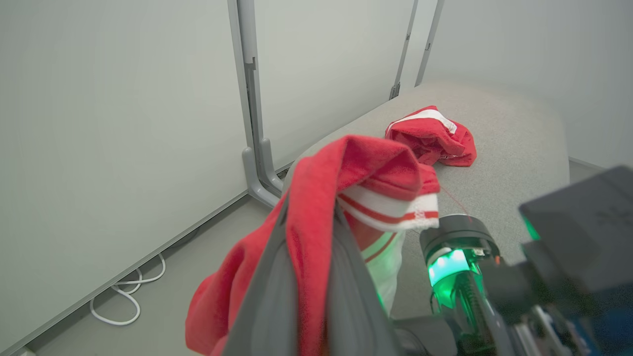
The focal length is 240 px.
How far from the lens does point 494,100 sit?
843 mm

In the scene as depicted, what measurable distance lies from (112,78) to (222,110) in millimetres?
252

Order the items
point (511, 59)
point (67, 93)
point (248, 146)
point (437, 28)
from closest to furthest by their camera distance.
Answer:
point (67, 93) → point (248, 146) → point (511, 59) → point (437, 28)

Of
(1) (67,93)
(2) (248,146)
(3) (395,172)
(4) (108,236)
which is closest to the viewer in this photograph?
(3) (395,172)

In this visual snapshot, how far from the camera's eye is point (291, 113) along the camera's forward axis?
88.5 centimetres

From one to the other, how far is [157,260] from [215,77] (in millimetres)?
560

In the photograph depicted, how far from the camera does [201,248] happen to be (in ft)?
2.473

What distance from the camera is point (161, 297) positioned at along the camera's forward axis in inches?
24.64

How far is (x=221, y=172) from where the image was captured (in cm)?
74.0

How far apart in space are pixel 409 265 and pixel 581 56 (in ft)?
3.964

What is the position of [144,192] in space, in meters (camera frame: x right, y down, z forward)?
(-0.412, 0.052, 0.568)

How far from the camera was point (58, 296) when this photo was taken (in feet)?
1.606

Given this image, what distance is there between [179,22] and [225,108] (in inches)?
8.78

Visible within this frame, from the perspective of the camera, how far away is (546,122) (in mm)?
759

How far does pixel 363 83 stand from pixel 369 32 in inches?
9.06

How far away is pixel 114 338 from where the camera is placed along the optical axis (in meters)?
0.539

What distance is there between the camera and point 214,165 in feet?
2.324

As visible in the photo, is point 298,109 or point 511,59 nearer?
point 298,109

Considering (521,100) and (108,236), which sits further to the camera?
(521,100)

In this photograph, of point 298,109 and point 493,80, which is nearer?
point 298,109

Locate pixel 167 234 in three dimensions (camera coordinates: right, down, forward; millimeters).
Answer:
(-417, 177, 667)

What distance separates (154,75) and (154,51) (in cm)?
4.6

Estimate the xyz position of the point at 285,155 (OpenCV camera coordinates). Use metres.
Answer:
(-0.125, -0.062, 0.969)
